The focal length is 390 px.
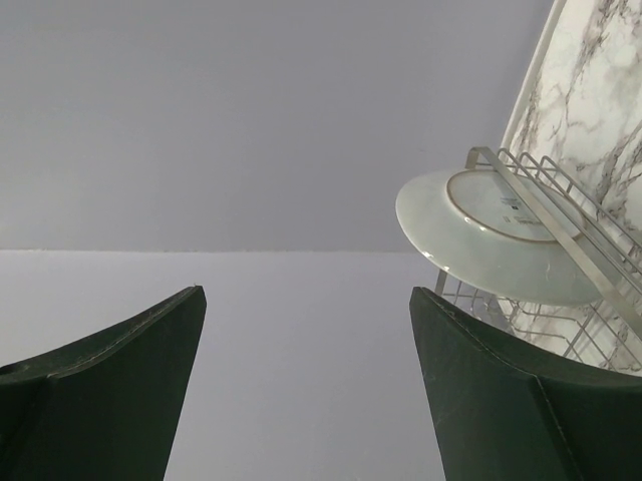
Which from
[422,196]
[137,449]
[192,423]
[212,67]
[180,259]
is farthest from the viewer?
[180,259]

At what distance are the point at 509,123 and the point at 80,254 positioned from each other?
0.765 metres

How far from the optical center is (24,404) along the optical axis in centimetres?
6.1

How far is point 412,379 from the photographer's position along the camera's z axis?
0.559 m

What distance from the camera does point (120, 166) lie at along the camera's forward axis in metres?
0.617

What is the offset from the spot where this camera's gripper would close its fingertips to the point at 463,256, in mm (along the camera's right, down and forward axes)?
(124, -10, 178)

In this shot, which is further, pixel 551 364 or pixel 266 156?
pixel 266 156

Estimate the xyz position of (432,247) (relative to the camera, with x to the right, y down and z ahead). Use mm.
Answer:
(95, 1, 341)

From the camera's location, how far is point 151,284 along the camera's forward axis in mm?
661

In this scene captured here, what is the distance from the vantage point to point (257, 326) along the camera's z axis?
0.610 metres

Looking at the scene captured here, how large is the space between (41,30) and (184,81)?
177mm

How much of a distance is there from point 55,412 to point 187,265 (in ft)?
2.188

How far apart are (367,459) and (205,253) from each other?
451 mm

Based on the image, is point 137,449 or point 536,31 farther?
point 536,31

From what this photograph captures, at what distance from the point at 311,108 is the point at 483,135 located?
283 mm

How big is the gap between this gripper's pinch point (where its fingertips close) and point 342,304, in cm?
51.8

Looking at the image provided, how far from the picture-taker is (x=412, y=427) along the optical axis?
1.658 feet

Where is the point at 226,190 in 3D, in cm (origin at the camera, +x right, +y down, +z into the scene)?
(-16.4, -9.2, 66.0)

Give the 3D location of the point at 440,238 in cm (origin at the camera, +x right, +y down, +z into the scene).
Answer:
(10.2, -0.6, 34.2)

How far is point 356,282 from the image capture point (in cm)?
70.2

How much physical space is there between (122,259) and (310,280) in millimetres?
340

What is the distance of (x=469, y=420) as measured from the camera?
91 mm

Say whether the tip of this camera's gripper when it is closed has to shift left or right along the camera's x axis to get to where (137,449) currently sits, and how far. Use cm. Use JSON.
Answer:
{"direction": "left", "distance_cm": 4.0}

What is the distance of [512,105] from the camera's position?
0.607 m

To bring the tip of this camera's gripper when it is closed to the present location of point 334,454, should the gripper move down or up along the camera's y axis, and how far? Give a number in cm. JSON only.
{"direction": "down", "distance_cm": 23.4}

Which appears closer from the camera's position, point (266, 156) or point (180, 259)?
point (266, 156)

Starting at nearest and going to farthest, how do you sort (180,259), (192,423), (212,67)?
(192,423) < (212,67) < (180,259)
